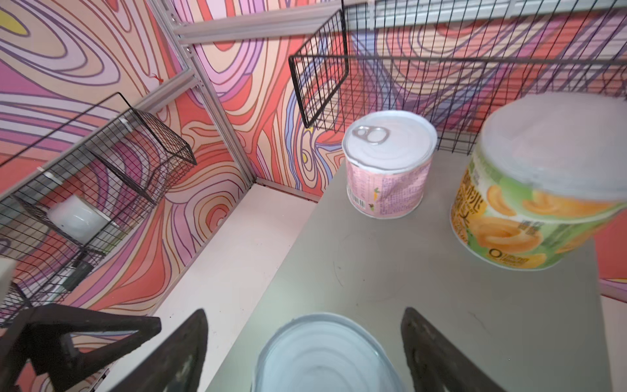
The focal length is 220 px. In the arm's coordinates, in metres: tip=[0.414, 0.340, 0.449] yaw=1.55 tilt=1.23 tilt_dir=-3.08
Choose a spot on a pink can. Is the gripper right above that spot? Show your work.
Pink can: pixel (389, 162)
Going straight down, the gripper lands at: (310, 336)
Gap right in the picture ≈ 0.068 m
Gap up in the picture ≈ 0.108 m
Picture right, in the arm's axes = (cos(yaw), sin(yaw)) = (cos(1.55), sin(1.55)) = (0.021, 1.000)
Picture up, in the arm's axes = (-sin(yaw), cos(yaw)) = (-1.000, 0.021)
Move = gap right × picture right + gap up × picture up = 0.068 × (0.021, 1.000) + 0.108 × (-1.000, 0.021) = (-0.107, 0.070) m
Goal = tip + move = (0.414, 0.340) + (-0.107, 0.070) = (0.307, 0.410) m
Length of the move = √((-0.107)² + 0.070²) = 0.128 m
Lined up (within 0.02 m)? 0.128 ≥ 0.02, so no
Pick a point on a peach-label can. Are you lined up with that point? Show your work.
Peach-label can: pixel (543, 197)
Going straight down, the gripper lands at: (310, 336)
Gap right in the picture ≈ 0.128 m
Gap up in the picture ≈ 0.049 m
Picture right, in the arm's axes = (cos(yaw), sin(yaw)) = (cos(1.55), sin(1.55)) = (0.021, 1.000)
Picture up, in the arm's axes = (-sin(yaw), cos(yaw)) = (-1.000, 0.021)
Move = gap right × picture right + gap up × picture up = 0.128 × (0.021, 1.000) + 0.049 × (-1.000, 0.021) = (-0.046, 0.129) m
Goal = tip + move = (0.414, 0.340) + (-0.046, 0.129) = (0.368, 0.469) m
Length of the move = √((-0.046)² + 0.129²) = 0.137 m
Lined up (within 0.02 m)? 0.137 ≥ 0.02, so no
